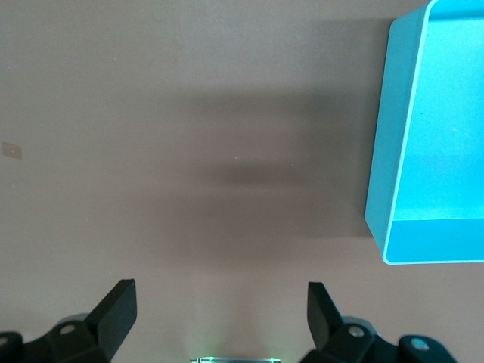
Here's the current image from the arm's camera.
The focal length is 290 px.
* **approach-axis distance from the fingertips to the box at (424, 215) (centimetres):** 32
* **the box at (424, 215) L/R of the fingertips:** right
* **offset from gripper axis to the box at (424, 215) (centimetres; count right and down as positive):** [32, 3]
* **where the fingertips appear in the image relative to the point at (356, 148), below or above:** below
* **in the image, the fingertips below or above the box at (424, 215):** below
